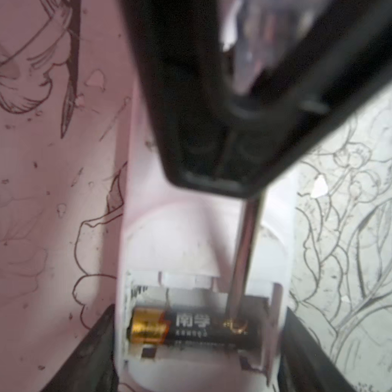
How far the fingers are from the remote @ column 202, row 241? Approx. 1.4 inches.
